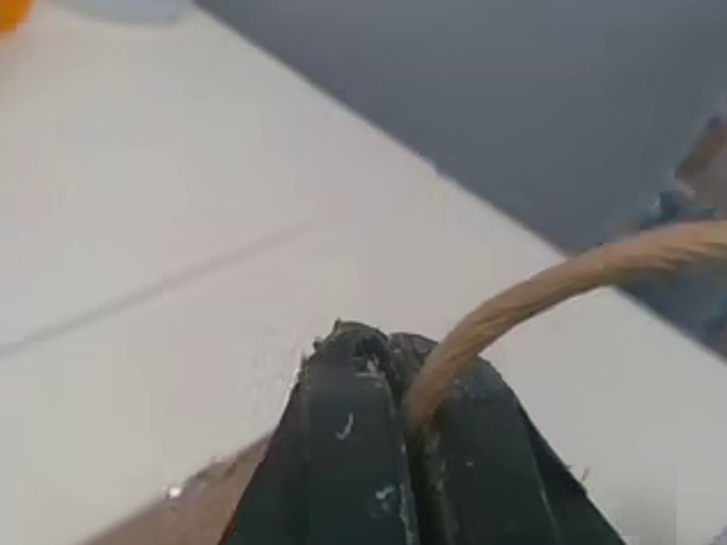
Depth reading at pixel (x=269, y=225)?
The distance from the camera to pixel (x=269, y=225) comes out to 541 mm.
Compare pixel (x=33, y=310) with pixel (x=579, y=534): which one is closer to the camera?
Of pixel (x=579, y=534) and pixel (x=33, y=310), the one nearer the lens is pixel (x=579, y=534).
Can you tell how far pixel (x=452, y=406) is from the camera?
The depth of pixel (x=452, y=406) is 75 mm.
Report the depth value at pixel (x=324, y=516).
Relative to the camera, pixel (x=324, y=516) sits at a depth of 65 mm.
How far from the camera would you say pixel (x=485, y=319) is?
Pixel (x=485, y=319) is at a depth of 78 mm.
distance pixel (x=324, y=516) and pixel (x=269, y=225)
The Euclidean distance from pixel (x=324, y=516) to pixel (x=269, y=225) measures 481 mm.
